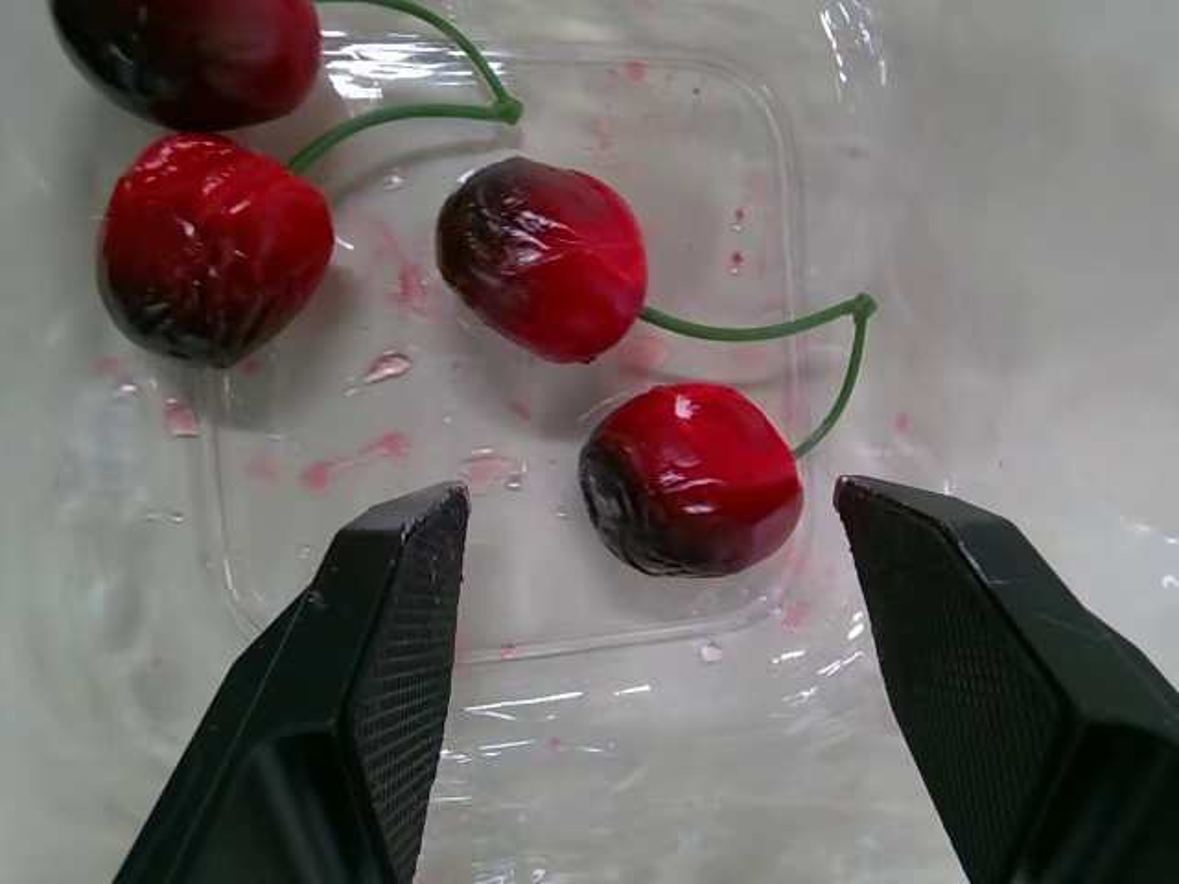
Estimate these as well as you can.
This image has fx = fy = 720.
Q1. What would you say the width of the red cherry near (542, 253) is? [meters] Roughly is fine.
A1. 0.03 m.

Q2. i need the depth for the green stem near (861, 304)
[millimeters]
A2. 136 mm.

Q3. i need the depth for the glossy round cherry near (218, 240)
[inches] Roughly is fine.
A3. 4 in.

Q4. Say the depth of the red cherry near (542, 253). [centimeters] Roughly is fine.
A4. 10 cm.

